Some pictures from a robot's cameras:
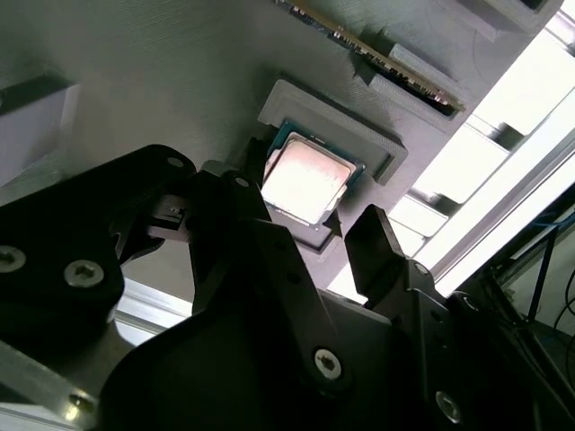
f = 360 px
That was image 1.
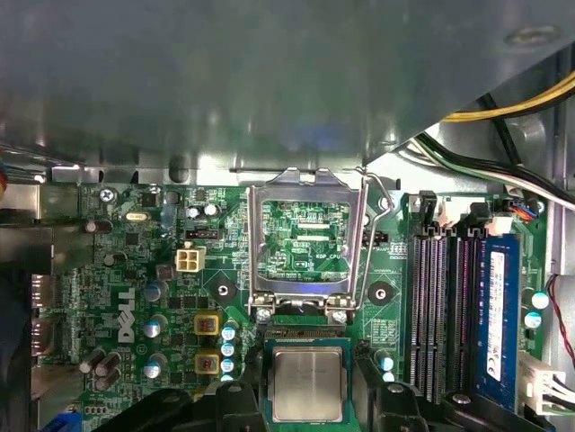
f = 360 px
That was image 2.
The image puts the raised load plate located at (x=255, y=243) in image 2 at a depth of 6 in.
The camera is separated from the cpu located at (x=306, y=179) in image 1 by 6 in.
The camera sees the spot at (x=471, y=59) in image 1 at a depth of 5 in.
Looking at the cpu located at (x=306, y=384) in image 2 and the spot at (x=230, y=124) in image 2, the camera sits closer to the spot at (x=230, y=124) in image 2.
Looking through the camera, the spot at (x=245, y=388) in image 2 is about 4 in away.
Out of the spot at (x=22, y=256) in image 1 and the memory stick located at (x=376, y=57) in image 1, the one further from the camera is the memory stick located at (x=376, y=57) in image 1.
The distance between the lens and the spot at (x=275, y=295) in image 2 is 7 in.
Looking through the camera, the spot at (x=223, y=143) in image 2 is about 4 in away.
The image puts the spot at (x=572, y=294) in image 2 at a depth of 7 in.
